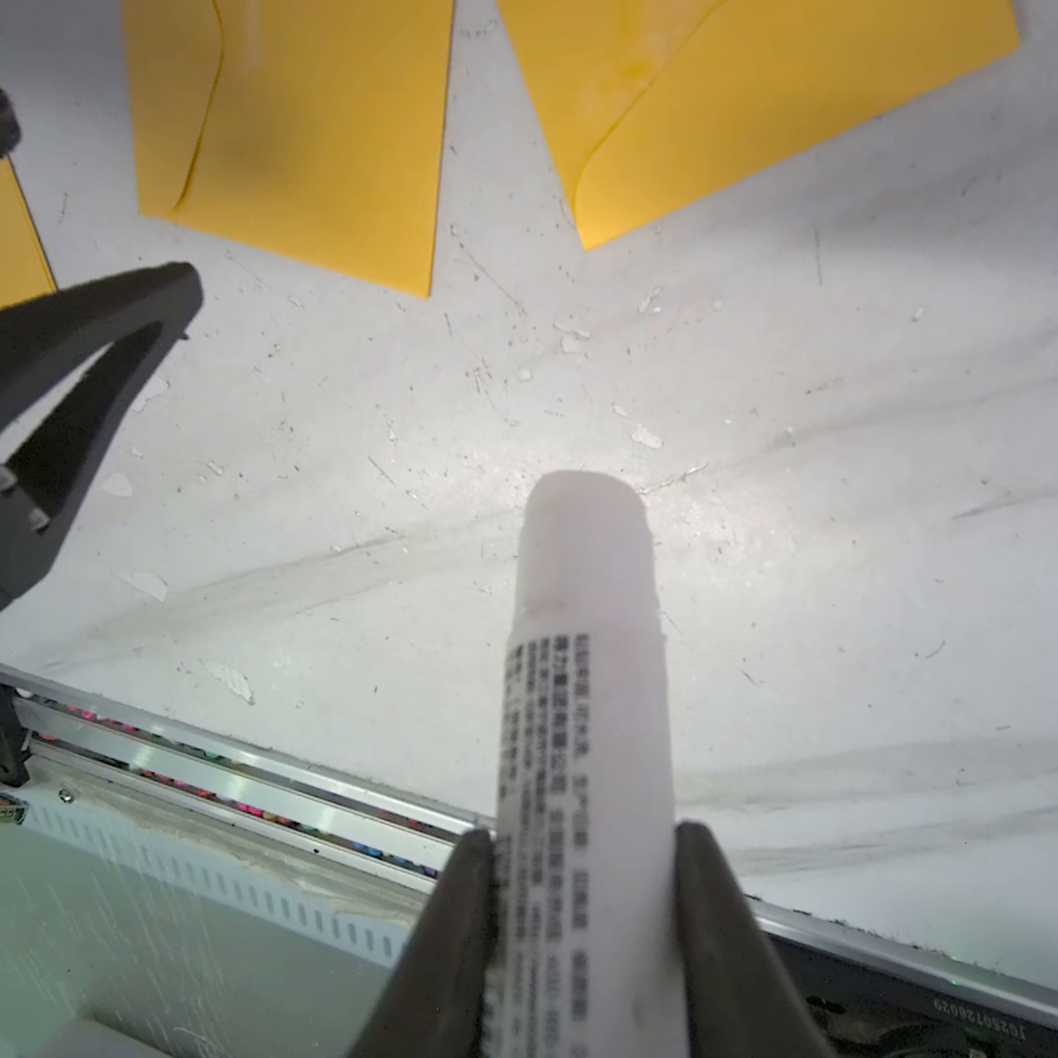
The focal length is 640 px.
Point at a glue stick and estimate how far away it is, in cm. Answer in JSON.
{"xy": [586, 968], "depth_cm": 6.9}
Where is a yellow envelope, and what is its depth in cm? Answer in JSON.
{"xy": [707, 55], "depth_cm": 16.1}
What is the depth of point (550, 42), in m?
0.169
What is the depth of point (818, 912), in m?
0.263
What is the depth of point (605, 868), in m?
0.075
